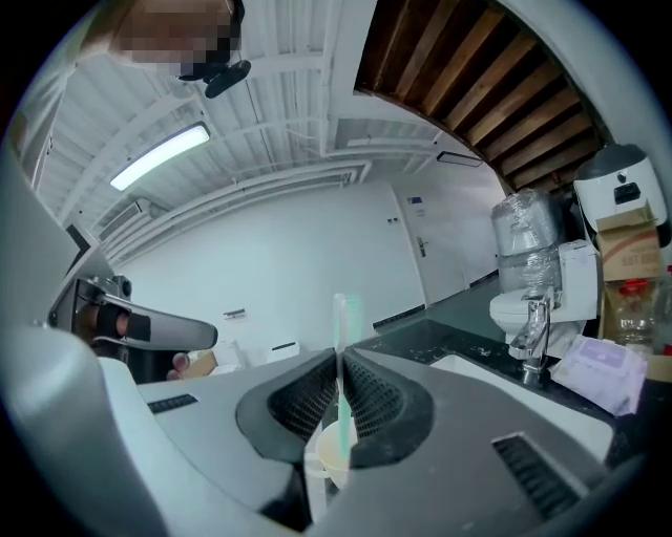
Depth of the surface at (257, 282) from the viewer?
From where the picture was taken, the surface at (257, 282) is about 2.13m away.
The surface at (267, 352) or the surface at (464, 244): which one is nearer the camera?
Between the surface at (267, 352) and the surface at (464, 244), the one closer to the camera is the surface at (267, 352).
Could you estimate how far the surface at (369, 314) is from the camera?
In this image, the depth of the surface at (369, 314) is roughly 2.30m.
